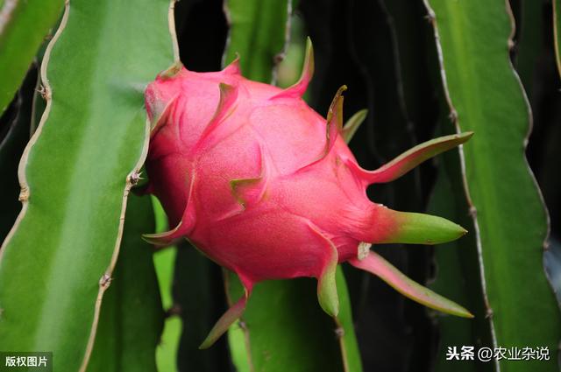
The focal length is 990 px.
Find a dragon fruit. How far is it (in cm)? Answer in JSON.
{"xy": [278, 185], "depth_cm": 40.6}
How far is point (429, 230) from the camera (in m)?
0.408
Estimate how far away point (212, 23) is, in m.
0.568
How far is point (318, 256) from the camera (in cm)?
41.2
